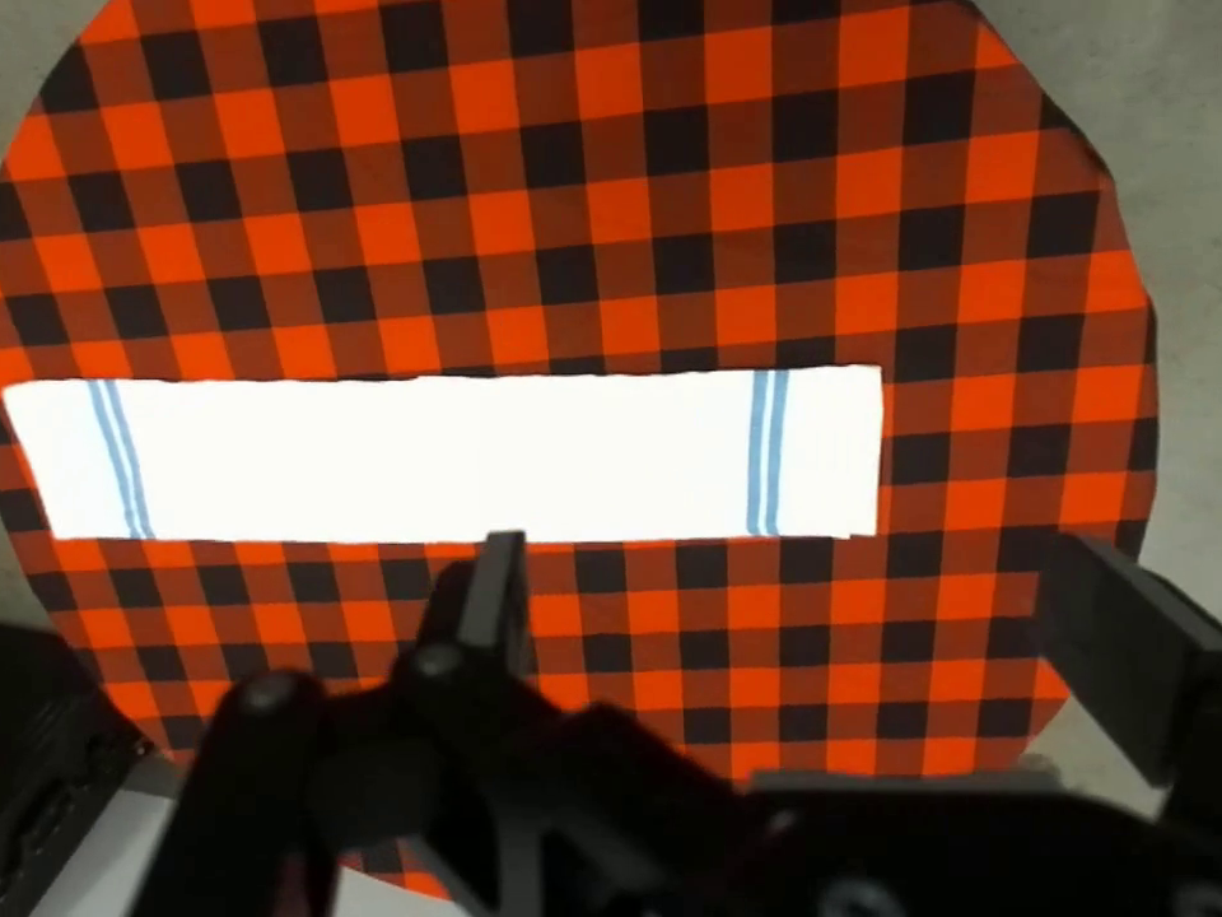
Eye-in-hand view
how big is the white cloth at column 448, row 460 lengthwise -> 67.0 cm
